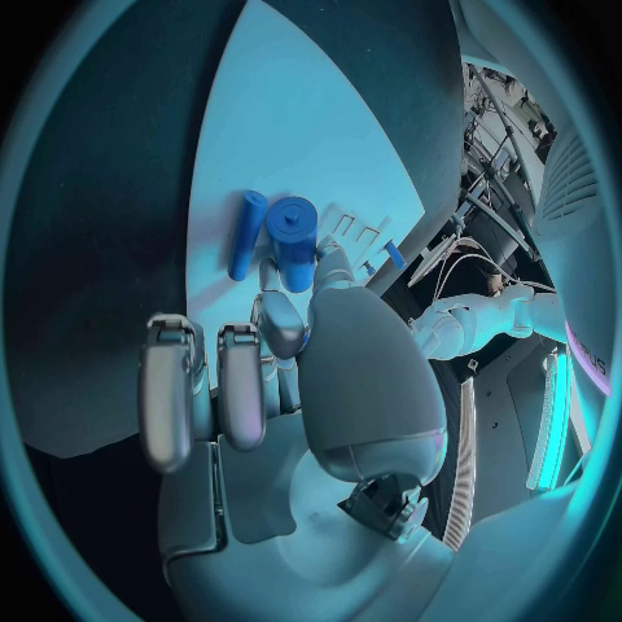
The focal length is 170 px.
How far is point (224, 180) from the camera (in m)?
0.078
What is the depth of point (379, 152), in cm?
12.0
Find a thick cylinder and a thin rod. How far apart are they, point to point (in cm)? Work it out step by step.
Thick cylinder: pixel (294, 237), depth ≈ 10.3 cm
Thin rod: pixel (248, 235), depth ≈ 9.6 cm
Offset across the image ≈ 2.7 cm
Depth offset = 10.3 - 9.6 = 0.7 cm
Straight-line distance = sqrt(offset across the image^2 + depth offset^2) = sqrt(2.7^2 + 0.7^2) = 2.8 cm
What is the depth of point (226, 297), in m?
0.146
